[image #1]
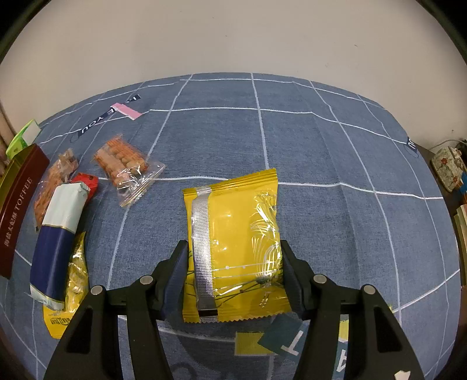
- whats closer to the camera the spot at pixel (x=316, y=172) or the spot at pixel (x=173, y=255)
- the spot at pixel (x=173, y=255)
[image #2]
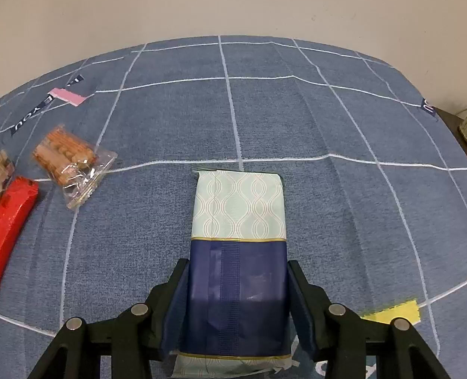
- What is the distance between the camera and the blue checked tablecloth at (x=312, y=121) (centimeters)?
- 20.1 cm
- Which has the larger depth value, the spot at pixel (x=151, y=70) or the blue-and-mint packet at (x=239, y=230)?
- the spot at pixel (x=151, y=70)
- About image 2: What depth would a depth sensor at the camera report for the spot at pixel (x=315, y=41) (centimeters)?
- 33.7 cm
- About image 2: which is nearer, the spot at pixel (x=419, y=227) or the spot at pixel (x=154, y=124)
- the spot at pixel (x=419, y=227)
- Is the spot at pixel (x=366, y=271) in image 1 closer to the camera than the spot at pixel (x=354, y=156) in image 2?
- yes
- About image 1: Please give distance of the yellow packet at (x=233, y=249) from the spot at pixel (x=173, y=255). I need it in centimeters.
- 3.6 cm
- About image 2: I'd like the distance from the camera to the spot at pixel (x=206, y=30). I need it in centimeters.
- 32.1 cm
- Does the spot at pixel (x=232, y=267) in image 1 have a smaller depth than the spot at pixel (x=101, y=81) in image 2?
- yes
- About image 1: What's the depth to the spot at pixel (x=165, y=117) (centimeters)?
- 21.8 cm
